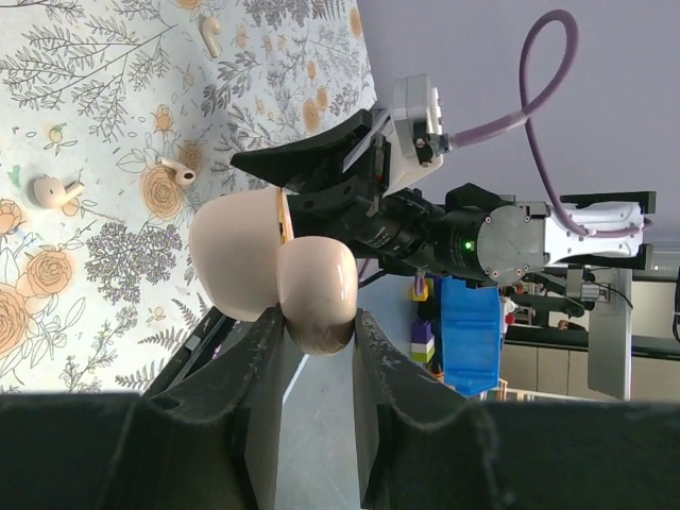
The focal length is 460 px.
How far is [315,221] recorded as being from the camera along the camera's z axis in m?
0.339

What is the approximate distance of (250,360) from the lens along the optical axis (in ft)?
0.315

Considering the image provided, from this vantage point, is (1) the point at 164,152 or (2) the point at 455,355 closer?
(1) the point at 164,152

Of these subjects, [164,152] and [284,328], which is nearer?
[284,328]

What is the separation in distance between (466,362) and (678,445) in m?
0.990

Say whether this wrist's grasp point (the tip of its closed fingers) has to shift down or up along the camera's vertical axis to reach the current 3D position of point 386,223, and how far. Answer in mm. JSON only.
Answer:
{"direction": "up", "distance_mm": 44}

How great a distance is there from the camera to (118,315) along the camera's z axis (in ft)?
1.006

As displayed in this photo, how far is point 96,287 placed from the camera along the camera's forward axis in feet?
0.955

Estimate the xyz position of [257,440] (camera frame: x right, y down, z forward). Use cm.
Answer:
(-1.5, 3.4, 8.4)

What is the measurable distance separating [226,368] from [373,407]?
0.103ft

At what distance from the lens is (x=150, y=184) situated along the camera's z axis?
1.088 feet

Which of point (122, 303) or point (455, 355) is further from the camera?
point (455, 355)

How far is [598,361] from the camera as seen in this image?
3.491ft

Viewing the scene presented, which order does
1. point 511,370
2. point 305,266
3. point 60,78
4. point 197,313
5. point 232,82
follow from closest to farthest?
point 305,266 < point 60,78 < point 197,313 < point 232,82 < point 511,370

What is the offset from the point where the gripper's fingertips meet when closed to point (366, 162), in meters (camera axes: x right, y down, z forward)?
(0.026, -0.089, 0.193)

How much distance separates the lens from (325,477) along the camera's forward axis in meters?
0.590

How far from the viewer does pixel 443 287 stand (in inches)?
37.89

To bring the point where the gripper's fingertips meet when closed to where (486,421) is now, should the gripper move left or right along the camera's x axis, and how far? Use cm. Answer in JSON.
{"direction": "right", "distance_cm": 1.9}

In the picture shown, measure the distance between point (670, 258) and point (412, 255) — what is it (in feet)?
2.169

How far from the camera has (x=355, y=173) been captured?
13.62 inches

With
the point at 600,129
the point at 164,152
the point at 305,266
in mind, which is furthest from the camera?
the point at 600,129

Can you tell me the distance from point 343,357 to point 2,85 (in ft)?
1.645

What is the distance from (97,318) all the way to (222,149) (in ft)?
0.605

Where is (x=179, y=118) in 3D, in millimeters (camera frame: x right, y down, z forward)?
(-127, -108, 356)

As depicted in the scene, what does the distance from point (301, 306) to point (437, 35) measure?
2.269 ft

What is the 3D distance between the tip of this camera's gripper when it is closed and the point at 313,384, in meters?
0.432

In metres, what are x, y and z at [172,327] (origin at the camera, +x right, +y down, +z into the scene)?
(-0.132, 0.057, 0.353)
